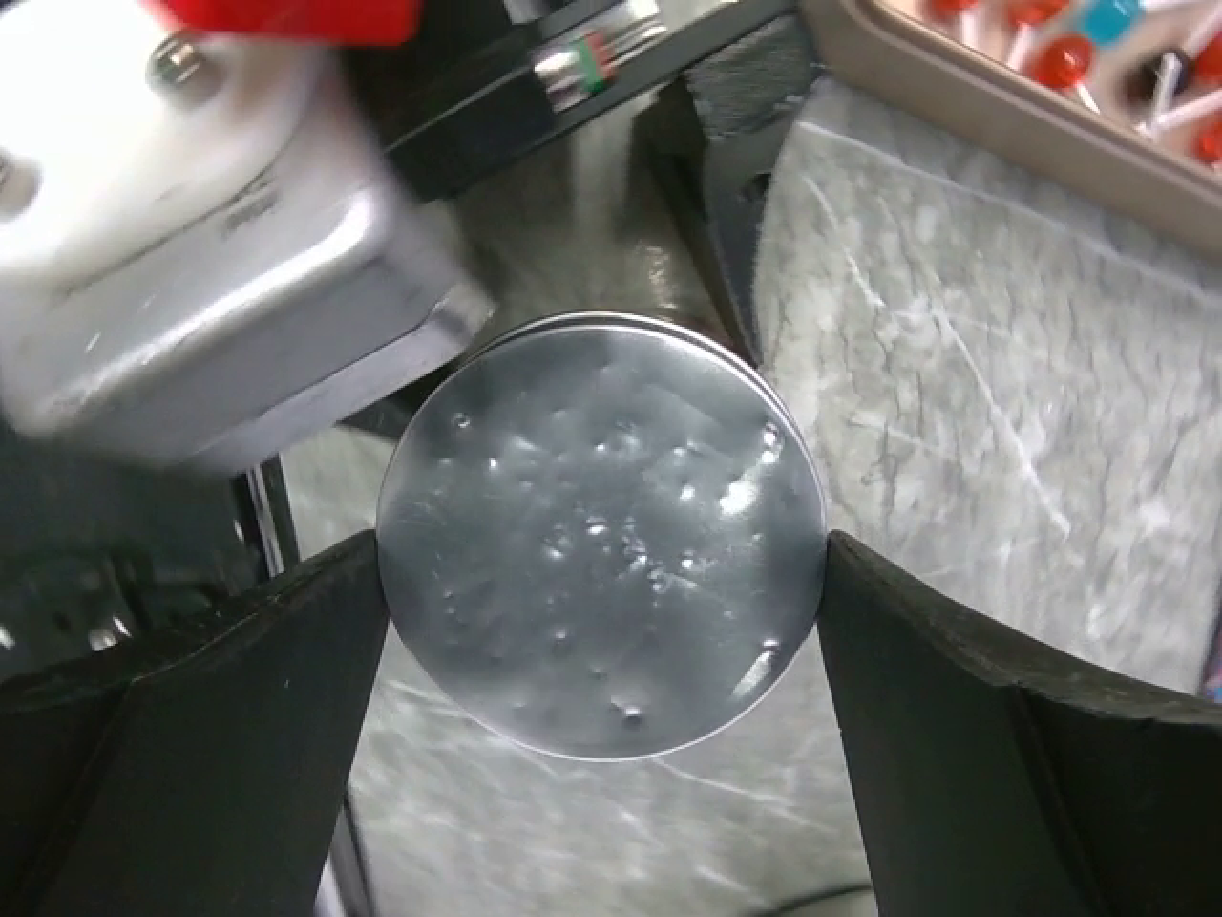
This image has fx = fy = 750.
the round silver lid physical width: 8.2cm
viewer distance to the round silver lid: 13.4cm
